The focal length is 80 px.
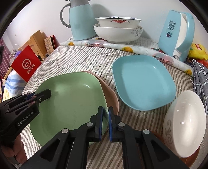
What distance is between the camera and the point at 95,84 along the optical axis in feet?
0.490

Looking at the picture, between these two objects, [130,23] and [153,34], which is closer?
[130,23]

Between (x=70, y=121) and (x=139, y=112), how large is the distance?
0.134m

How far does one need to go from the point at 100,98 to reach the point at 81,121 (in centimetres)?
5.5

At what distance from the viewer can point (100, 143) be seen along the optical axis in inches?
4.68

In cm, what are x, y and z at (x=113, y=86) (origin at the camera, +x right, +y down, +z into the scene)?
(1.8, -0.5, 17.9)

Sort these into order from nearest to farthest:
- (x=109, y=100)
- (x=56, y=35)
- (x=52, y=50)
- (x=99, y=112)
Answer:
(x=99, y=112) → (x=109, y=100) → (x=56, y=35) → (x=52, y=50)

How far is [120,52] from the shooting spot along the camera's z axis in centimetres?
24.5

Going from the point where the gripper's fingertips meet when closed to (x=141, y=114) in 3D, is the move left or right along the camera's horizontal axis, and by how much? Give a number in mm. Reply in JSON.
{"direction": "right", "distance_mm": 69}

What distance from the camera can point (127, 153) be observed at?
0.041 m

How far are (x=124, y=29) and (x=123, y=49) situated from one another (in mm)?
71

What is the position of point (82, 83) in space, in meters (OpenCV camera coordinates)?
(-0.049, -0.012, 0.165)

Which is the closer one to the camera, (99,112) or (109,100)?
(99,112)

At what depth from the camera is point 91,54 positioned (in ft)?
0.824

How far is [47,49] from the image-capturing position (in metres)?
0.577

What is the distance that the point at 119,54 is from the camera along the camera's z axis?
0.791 ft

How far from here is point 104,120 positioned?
107 millimetres

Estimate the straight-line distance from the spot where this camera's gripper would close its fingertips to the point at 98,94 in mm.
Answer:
33

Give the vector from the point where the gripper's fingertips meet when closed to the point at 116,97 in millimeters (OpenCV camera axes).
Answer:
(16, -21, 0)

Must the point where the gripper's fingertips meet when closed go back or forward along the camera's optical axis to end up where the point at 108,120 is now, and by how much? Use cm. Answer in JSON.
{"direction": "back", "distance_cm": 3.1}

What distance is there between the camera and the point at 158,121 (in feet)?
0.416

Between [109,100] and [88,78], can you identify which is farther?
[88,78]

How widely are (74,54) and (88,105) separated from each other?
22.1 cm

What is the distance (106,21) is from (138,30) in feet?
0.358

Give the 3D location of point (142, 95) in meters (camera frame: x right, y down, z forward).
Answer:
(0.079, 0.014, 0.157)

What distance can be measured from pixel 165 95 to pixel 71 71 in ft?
0.844

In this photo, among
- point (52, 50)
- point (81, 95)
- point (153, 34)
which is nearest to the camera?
point (81, 95)
